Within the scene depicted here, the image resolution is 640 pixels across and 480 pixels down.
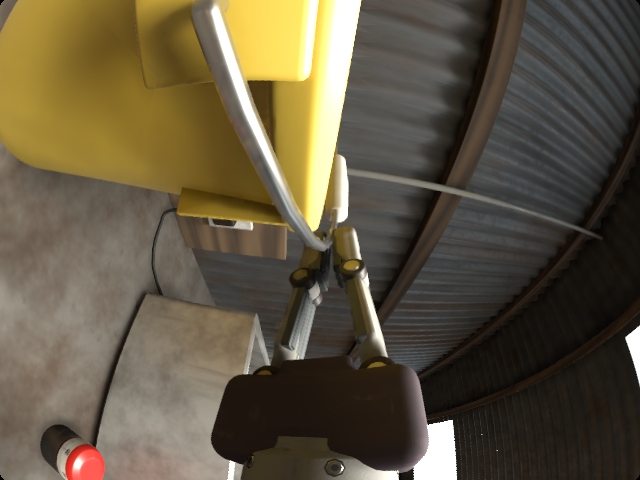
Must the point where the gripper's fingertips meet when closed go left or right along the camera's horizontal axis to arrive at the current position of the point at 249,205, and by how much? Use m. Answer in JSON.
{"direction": "left", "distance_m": 0.032}

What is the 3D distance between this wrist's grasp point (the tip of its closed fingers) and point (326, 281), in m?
0.017

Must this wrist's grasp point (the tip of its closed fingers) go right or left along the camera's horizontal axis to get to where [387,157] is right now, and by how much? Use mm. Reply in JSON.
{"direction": "right", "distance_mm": 156}

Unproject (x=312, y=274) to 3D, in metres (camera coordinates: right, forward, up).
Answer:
(-0.003, 0.106, -0.015)

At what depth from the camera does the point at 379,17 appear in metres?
0.312

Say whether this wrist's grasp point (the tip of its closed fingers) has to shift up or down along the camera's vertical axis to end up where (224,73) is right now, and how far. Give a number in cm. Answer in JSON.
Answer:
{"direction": "up", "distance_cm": 3.0}

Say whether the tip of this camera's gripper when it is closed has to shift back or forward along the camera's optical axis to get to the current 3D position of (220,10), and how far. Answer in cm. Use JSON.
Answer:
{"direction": "back", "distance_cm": 11.1}

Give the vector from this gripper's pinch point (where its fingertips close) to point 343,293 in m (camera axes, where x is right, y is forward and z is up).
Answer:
(0.089, 0.816, -0.207)

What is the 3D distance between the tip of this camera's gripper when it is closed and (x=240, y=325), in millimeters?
224

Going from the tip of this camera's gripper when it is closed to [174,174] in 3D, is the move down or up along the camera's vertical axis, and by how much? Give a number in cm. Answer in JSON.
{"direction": "up", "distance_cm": 3.2}

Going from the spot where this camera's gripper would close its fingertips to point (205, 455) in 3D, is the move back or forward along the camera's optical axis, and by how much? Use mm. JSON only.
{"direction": "forward", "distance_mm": 35}

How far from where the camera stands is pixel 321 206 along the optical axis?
0.234 ft

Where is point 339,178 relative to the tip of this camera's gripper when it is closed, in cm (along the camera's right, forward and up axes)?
(1.1, 7.9, 6.4)

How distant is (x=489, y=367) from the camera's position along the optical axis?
1.285 metres

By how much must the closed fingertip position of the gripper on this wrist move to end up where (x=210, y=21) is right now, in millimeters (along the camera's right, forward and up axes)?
(-19, -111, 35)

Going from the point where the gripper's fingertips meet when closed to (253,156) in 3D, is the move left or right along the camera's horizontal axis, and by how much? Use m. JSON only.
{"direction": "left", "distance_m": 0.017}

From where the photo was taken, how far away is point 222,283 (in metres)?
0.931

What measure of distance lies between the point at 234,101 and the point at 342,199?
16.9 cm
